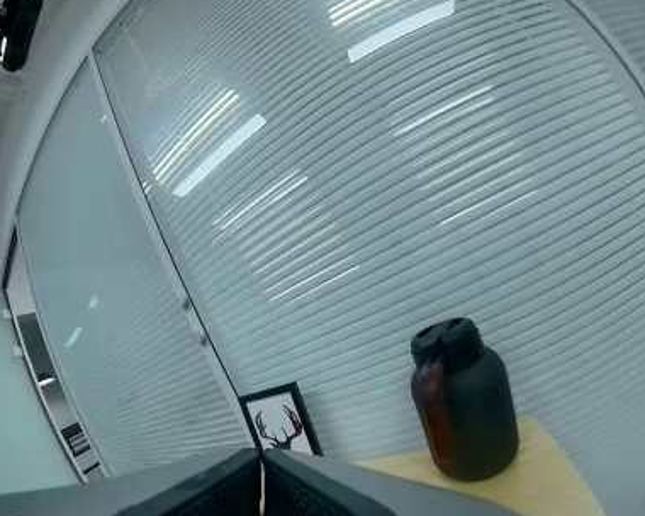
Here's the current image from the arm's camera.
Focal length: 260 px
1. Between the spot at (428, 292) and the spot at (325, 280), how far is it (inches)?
7.3 in
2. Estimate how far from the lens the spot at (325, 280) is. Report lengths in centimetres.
48.7 cm
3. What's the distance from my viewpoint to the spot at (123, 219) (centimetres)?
63.0 cm
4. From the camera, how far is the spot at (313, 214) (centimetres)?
49.7 cm
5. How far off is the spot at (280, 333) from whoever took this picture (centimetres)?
50.5 cm
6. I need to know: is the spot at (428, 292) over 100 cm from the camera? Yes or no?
No
